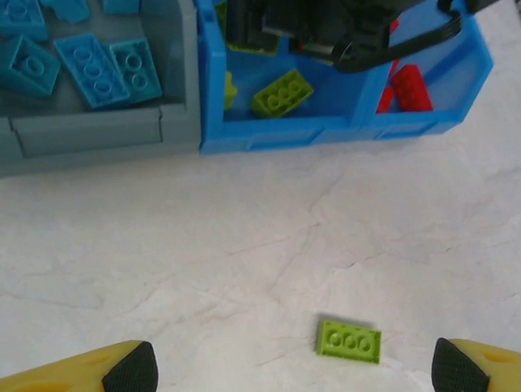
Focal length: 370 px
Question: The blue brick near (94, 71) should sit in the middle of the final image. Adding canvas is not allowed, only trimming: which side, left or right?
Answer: right

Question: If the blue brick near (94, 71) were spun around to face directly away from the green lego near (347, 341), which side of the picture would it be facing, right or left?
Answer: left

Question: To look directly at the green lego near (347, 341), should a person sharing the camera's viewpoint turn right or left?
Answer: right

